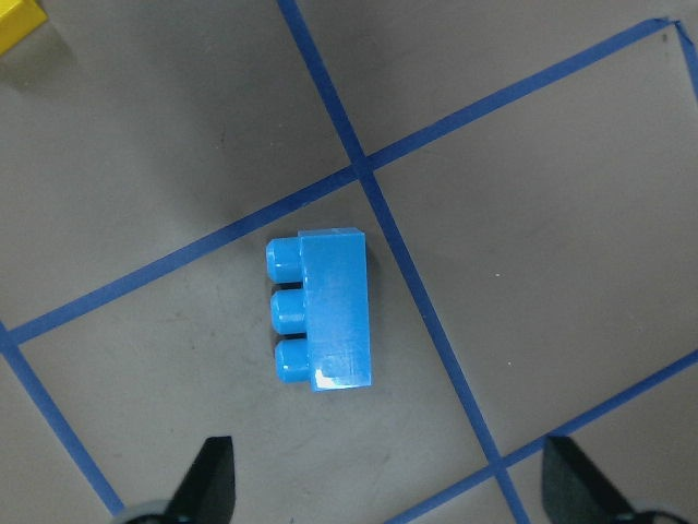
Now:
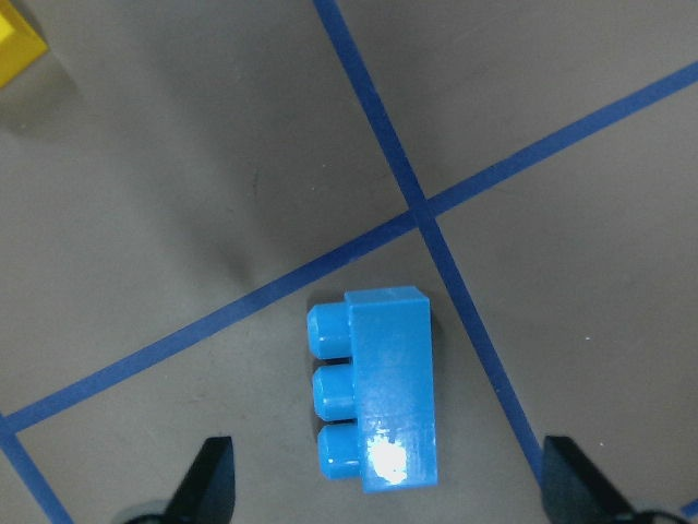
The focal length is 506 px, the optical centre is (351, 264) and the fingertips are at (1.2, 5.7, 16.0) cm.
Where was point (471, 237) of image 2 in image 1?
[402, 188]
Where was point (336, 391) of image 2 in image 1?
[290, 310]
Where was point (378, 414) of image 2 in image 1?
[324, 328]
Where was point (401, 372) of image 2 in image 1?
[342, 293]
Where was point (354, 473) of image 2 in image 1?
[305, 376]
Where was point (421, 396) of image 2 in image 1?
[358, 313]
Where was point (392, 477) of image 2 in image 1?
[335, 381]
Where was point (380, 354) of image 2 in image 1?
[324, 278]
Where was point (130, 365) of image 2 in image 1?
[117, 288]
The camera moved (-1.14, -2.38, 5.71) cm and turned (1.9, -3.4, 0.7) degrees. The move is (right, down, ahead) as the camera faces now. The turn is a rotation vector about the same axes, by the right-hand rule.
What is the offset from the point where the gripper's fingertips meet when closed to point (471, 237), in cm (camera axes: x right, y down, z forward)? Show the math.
Same point in image 1: (402, 188)
Lens distortion: small
Corrected for the turn = (402, 188) rotated by (-1.9, 3.4, -0.7) degrees = (431, 204)
Parallax in x = 431 − 471 = -40 px
Pixels from centre = 431 − 351 = 80 px
Depth = (focal length × move right − pixels from centre × move ahead) ÷ parallax = (506 × (-1.14) − 80 × 5.71) ÷ (-40) = (-576.84 − 456.8) ÷ (-40) = -1033.64 ÷ (-40) = 25.8 cm
Right of the camera = (x − centre x) × depth ÷ focal length = (471 − 351) × 25.8 ÷ 506 = 6.1 cm
Down from the camera = (y − centre y) × depth ÷ focal length = (237 − 264) × 25.8 ÷ 506 = -1.4 cm
From the fingertips = (right, down, depth) − fingertips = (6.1, -1.4, 25.8) − (1.2, 5.7, 16.0) = (4.9, -7.1, 9.8) cm
Between the fingers? no
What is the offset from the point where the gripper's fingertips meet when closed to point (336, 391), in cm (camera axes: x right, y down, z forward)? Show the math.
Same point in image 1: (290, 310)
Lens distortion: small
Corrected for the turn = (290, 310) rotated by (-1.9, 3.4, -0.7) degrees = (321, 327)
Parallax in y = 327 − 391 = -64 px
Pixels from centre = 327 − 264 = 63 px
Depth = (focal length × move down − pixels from centre × move ahead) ÷ parallax = (506 × (-2.38) − 63 × 5.71) ÷ (-64) = (-1204.28 − 359.73) ÷ (-64) = -1564.01 ÷ (-64) = 24.4 cm
Right of the camera = (x − centre x) × depth ÷ focal length = (336 − 351) × 24.4 ÷ 506 = -0.7 cm
Down from the camera = (y − centre y) × depth ÷ focal length = (391 − 264) × 24.4 ÷ 506 = 6.1 cm
From the fingertips = (right, down, depth) − fingertips = (-0.7, 6.1, 24.4) − (1.2, 5.7, 16.0) = (-1.9, 0.4, 8.4) cm
Between the fingers? no
